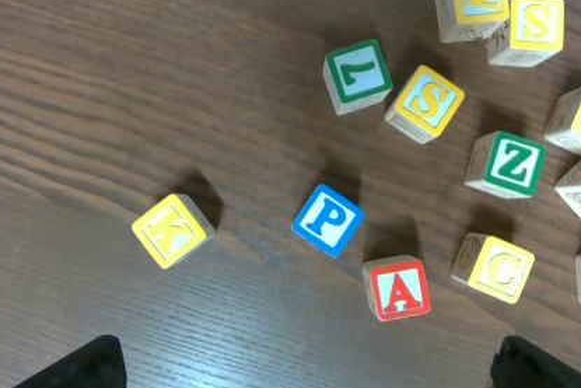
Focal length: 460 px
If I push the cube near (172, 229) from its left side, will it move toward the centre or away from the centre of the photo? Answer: toward the centre
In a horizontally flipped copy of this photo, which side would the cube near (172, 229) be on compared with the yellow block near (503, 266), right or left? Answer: right
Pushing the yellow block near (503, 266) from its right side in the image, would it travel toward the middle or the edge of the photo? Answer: the middle
